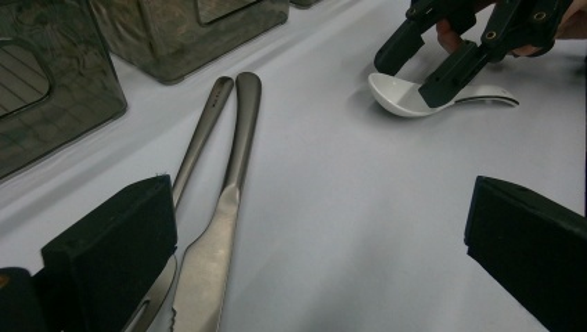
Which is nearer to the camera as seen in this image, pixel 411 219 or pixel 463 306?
pixel 463 306

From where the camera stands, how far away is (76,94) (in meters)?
0.160

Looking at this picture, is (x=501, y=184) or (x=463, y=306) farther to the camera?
(x=463, y=306)

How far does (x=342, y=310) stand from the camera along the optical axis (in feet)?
0.424

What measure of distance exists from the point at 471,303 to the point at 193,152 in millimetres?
160

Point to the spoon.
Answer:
(402,97)

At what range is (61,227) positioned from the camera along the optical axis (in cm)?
14.0

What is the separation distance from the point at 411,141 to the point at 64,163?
20.9 centimetres

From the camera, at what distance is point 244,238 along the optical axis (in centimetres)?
14.6

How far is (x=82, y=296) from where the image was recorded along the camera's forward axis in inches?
2.10

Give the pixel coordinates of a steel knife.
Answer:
(231, 187)

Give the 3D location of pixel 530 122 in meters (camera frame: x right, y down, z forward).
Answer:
(0.181, -0.034, 0.228)

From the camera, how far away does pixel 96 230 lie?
58mm

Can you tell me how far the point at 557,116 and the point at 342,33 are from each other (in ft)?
0.629

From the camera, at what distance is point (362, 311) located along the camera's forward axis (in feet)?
0.425

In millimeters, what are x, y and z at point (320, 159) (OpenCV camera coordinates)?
(16, -4, 183)

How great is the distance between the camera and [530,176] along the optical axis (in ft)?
0.630

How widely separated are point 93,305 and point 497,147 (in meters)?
0.237

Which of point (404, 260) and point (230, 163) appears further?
point (230, 163)
